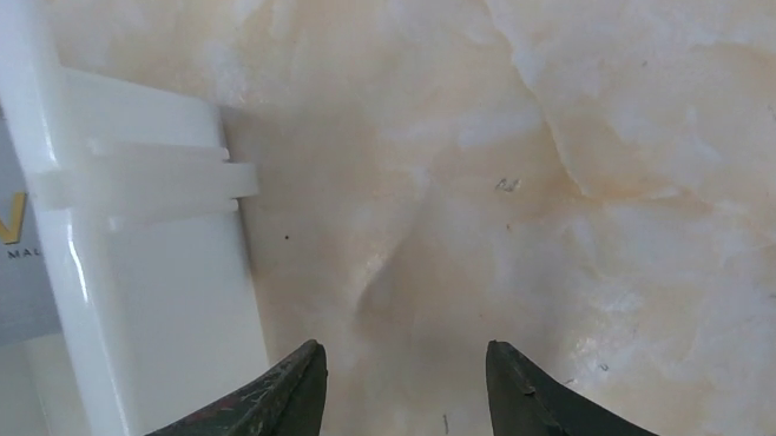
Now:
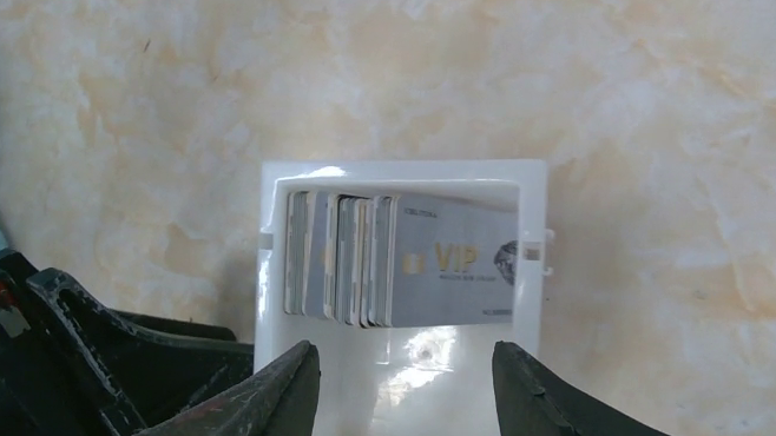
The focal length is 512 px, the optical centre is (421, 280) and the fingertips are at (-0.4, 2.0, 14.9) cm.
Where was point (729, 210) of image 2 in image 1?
[528, 34]
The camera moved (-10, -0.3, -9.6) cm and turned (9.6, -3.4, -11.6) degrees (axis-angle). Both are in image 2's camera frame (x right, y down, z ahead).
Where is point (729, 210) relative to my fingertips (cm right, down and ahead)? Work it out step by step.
Match in image 1: (528, 34)
Lens distortion: small
With the camera's turn undone = (528, 34) rotated by (-9.6, 3.4, 11.6) degrees = (590, 157)
Shift in x = 590 - 729 = -139 px
Pixels from centre = 590 - 421 = 169 px
Depth = (focal length * move right - pixels from centre * move ahead) / shift = (512 * (-10) - 169 * (-9.6)) / (-139) = (-5120 - (-1622.4)) / (-139) = -3497.6 / (-139) = 25.2 cm
Right of the camera ≈ 15.3 cm
Down from the camera ≈ -3.5 cm
From the fingertips = (right, down, depth) - fingertips = (15.3, -3.5, 25.2) - (-0.4, 2.0, 14.9) = (15.7, -5.5, 10.3) cm
Between the fingers? no
